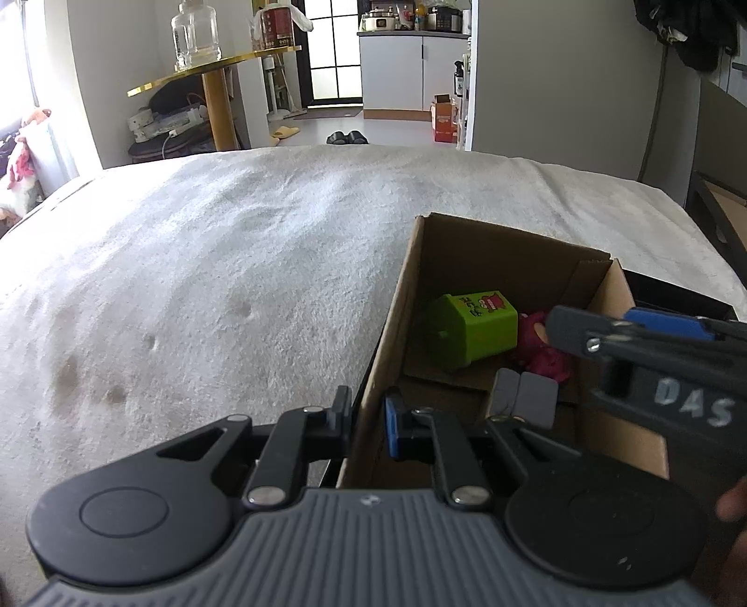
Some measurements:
Question: Depth relative to the camera, the box at 442,110 vs the green bin toy: closer or farther?
Answer: Farther

Question: Direction in the image for moving the box at 442,110 to the green bin toy? Answer up or down.
Answer: Down

Question: Is the green bin toy too wide to fit between the fingers when they open to 0.022 meters?
Answer: Yes

